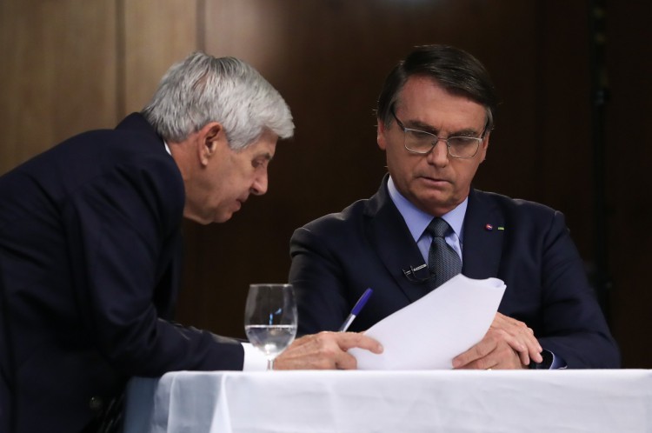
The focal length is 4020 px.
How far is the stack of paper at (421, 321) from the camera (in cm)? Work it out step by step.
Opposite edges: (357, 368), (503, 281)
Physical size ≈ 23.0 cm
Size in the image = √((503 - 357)² + (368 - 281)²) = 170 px
Depth = focal length · physical size / size in the image = 4020 · 23.0 / 170 = 543.9 cm
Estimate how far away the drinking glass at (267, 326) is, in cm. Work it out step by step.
Opposite edges: (271, 283), (271, 369)
Physical size ≈ 11.6 cm
Size in the image = 369 - 283 = 86 px
Depth = focal length · physical size / size in the image = 4020 · 11.6 / 86 = 542.2 cm
